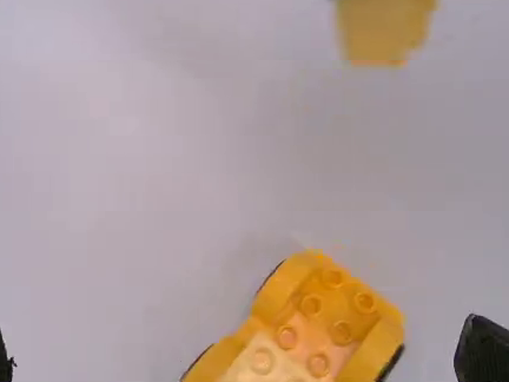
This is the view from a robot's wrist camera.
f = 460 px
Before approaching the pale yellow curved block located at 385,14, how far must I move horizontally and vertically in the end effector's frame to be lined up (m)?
right: 0.043 meters and up: 0.057 meters

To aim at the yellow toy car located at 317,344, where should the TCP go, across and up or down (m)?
right: 0.035 meters and down: 0.070 meters

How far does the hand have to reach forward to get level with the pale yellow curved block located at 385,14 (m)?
0.064 meters

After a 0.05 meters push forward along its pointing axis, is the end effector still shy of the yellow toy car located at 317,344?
yes

